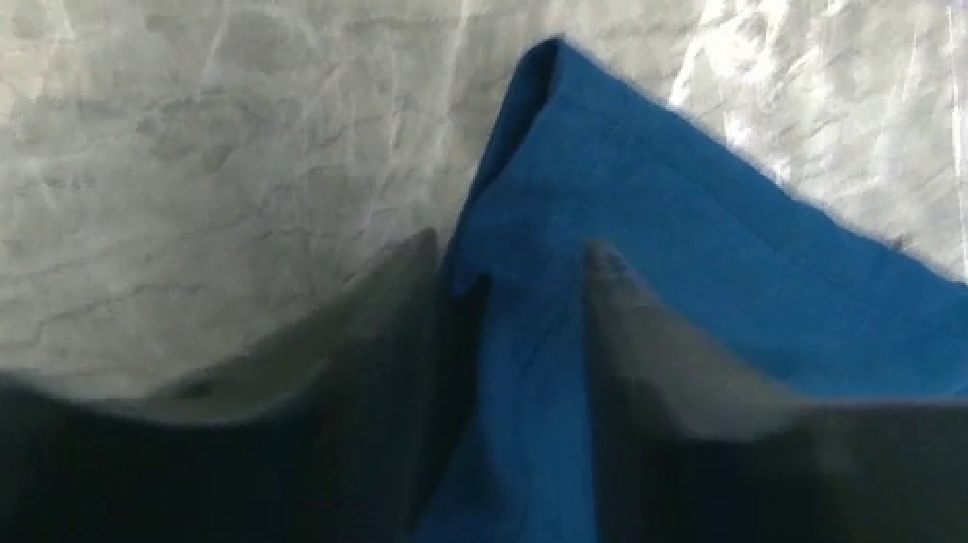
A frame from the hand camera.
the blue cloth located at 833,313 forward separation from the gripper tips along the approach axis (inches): 1
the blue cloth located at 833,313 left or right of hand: right
